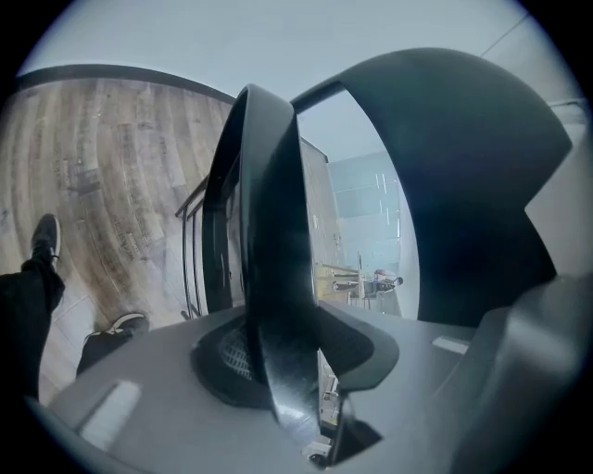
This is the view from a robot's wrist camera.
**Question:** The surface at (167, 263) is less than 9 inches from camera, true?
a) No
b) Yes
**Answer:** a) No

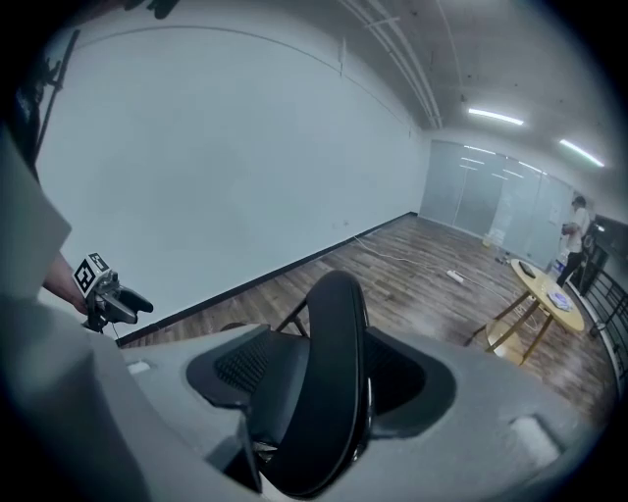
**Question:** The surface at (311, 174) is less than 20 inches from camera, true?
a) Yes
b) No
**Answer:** b) No

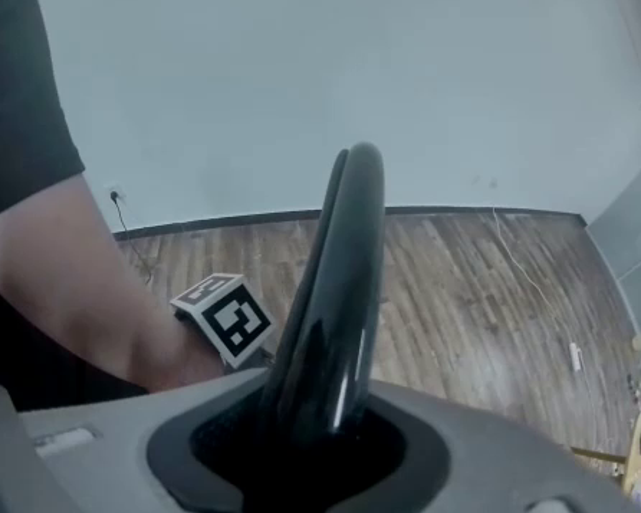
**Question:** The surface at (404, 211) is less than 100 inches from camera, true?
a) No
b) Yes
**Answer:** b) Yes

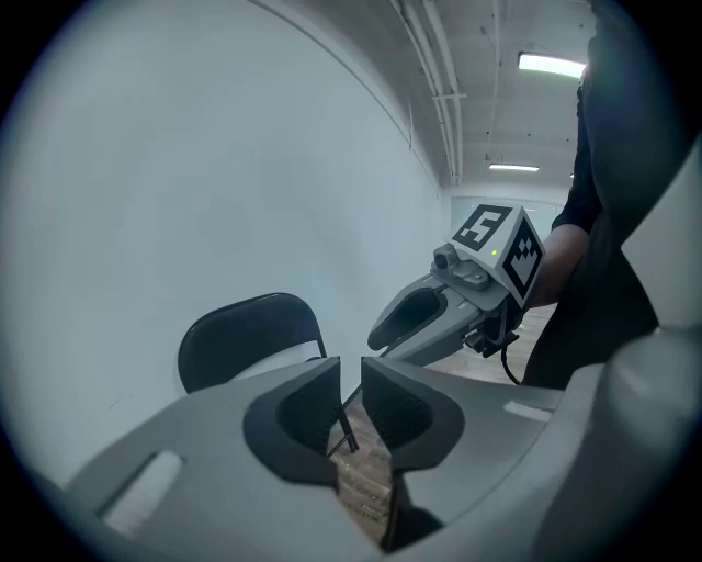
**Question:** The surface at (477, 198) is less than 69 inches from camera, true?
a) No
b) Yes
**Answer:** a) No

